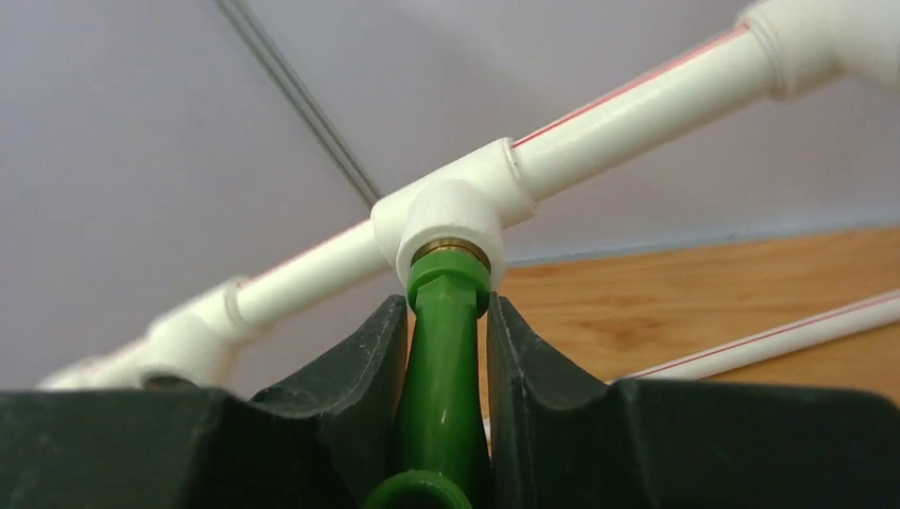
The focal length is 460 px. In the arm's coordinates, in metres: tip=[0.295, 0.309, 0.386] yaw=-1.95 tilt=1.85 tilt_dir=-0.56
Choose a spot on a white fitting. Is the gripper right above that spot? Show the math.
White fitting: pixel (451, 211)
Spot straight below the gripper: (427, 306)
Offset right in the picture ≈ 0.019 m
Offset up in the picture ≈ 0.023 m
Picture right, in the arm's axes = (cos(yaw), sin(yaw)) = (cos(-1.95), sin(-1.95)) = (-0.370, -0.929)
Picture up, in the arm's axes = (-sin(yaw), cos(yaw)) = (0.929, -0.370)
Move = offset right · picture right + offset up · picture up = 0.019 · (-0.370, -0.929) + 0.023 · (0.929, -0.370) = (0.014, -0.026) m
New position = tip + move = (0.295, 0.309) + (0.014, -0.026) = (0.309, 0.283) m
Length of the move = √(0.014² + (-0.026)²) = 0.030 m
Lined up (within 0.02 m)? 0.030 ≥ 0.02, so no
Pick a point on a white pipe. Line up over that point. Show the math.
White pipe: pixel (720, 76)
Spot straight below the gripper: (427, 306)
Offset right in the picture ≈ 0.114 m
Offset up in the picture ≈ 0.033 m
Picture right, in the arm's axes = (cos(yaw), sin(yaw)) = (cos(-1.95), sin(-1.95)) = (-0.370, -0.929)
Picture up, in the arm's axes = (-sin(yaw), cos(yaw)) = (0.929, -0.370)
Move = offset right · picture right + offset up · picture up = 0.114 · (-0.370, -0.929) + 0.033 · (0.929, -0.370) = (-0.012, -0.118) m
New position = tip + move = (0.295, 0.309) + (-0.012, -0.118) = (0.283, 0.191) m
Length of the move = √((-0.012)² + (-0.118)²) = 0.119 m
Already lined up (within 0.02 m)? 0.119 ≥ 0.02, so no
